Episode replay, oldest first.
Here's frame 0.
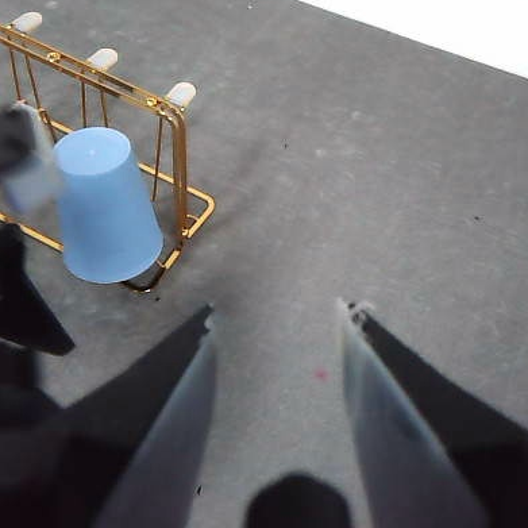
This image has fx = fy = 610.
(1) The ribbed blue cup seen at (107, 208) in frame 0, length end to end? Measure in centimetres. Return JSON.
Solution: {"estimate_cm": 12.5}
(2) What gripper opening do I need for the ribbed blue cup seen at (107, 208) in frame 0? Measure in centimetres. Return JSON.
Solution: {"estimate_cm": 7.0}
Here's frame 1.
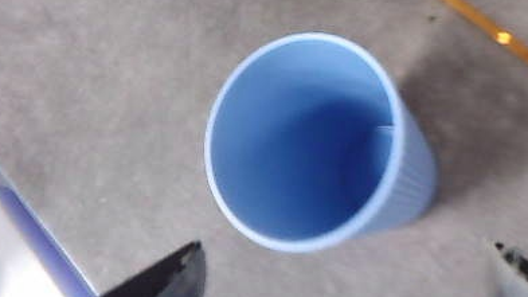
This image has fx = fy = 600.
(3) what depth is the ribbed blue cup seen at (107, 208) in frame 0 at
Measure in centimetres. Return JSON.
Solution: {"estimate_cm": 44.9}
